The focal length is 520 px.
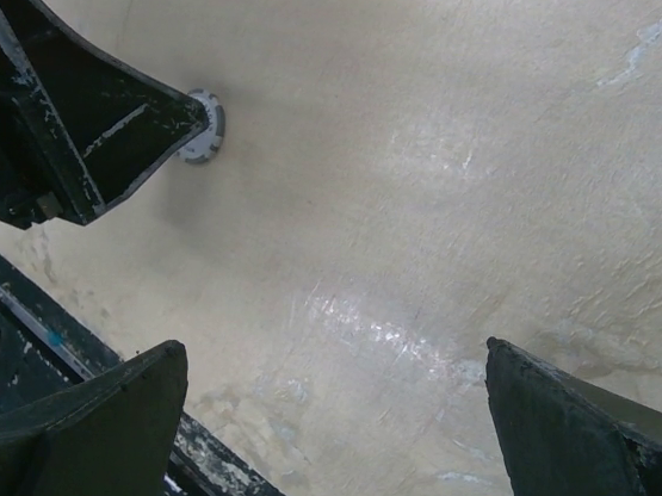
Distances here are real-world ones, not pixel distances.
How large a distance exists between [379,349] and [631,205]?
0.365ft

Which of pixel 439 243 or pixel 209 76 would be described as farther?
pixel 209 76

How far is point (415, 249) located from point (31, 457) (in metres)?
0.163

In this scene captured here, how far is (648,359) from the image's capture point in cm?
16.7

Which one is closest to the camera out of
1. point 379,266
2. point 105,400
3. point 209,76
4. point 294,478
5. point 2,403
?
point 105,400

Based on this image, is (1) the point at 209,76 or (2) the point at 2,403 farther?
(2) the point at 2,403

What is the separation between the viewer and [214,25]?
278mm

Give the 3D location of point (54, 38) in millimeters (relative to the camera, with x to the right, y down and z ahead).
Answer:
(-96, -72, 182)

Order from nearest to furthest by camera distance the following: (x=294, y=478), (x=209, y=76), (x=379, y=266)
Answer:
(x=379, y=266) < (x=294, y=478) < (x=209, y=76)

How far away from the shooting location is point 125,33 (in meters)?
0.320

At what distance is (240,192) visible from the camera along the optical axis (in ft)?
0.877

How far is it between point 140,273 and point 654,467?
0.960 feet

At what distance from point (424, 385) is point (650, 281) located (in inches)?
3.62

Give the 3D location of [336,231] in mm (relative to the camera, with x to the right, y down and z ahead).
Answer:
(3, -7, 235)

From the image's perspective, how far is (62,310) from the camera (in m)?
0.362

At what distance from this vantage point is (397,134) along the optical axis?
0.714 ft

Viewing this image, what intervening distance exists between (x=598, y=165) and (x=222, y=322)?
192 mm

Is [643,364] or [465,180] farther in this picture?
[465,180]

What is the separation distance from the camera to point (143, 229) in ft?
1.019

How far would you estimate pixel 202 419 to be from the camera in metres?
0.284

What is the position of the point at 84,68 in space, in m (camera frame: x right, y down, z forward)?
(-0.092, -0.067, 0.196)

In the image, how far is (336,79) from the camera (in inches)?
9.24

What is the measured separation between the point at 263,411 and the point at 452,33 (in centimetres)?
19.4
